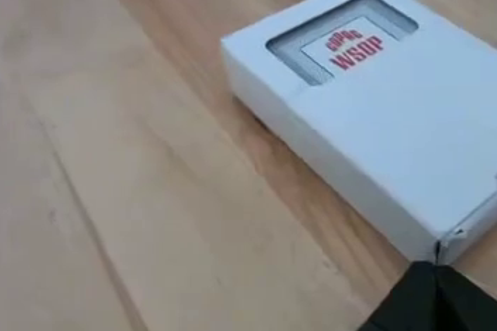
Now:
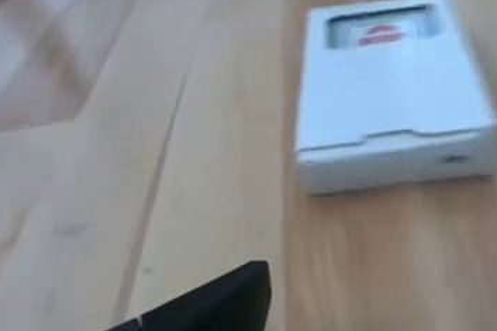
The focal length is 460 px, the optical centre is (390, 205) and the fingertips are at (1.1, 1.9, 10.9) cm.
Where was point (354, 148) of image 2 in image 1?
[493, 198]
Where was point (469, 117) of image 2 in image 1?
out of view
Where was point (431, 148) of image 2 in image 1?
out of view
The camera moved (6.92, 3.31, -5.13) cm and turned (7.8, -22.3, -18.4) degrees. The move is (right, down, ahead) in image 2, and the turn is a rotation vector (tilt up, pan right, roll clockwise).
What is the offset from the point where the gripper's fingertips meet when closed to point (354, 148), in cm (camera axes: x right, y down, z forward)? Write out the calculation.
Match in image 1: (493, 198)
Lens distortion: small
With the camera's turn undone = (493, 198) rotated by (-7.8, 22.3, 18.4) degrees = (696, 338)
Disparity in x = 696 - 354 = 342 px
Pixels from centre = 696 - 390 = 306 px
Depth = (focal length * move right - pixels from centre * move ahead) / disparity = (460 * 6.92 - 306 * (-5.13)) / 342 = (3183.2 - (-1569.78)) / 342 = 4752.98 / 342 = 13.9 cm
Right of the camera = (x - centre x) * depth / focal length = (354 - 390) * 13.9 / 460 = -1.1 cm
Down from the camera = (y - centre y) * depth / focal length = (148 - 205) * 13.9 / 460 = -1.7 cm
From the fingertips = (right, down, depth) - fingertips = (-1.1, -1.7, 13.9) - (1.1, 1.9, 10.9) = (-2.2, -3.6, 3.0) cm
Between the fingers? no
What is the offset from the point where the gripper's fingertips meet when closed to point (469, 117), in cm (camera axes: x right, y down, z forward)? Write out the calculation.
Match in image 1: out of view, so can't triangulate
Estimated depth ~ 14.0 cm
Right of the camera = (x - centre x) * depth / focal length = (469 - 390) * 14.0 / 460 = 2.4 cm
Down from the camera = (y - centre y) * depth / focal length = (117 - 205) * 14.0 / 460 = -2.7 cm
From the fingertips = (right, down, depth) - fingertips = (2.4, -2.7, 14.0) - (1.1, 1.9, 10.9) = (1.3, -4.6, 3.1) cm
Between the fingers? no
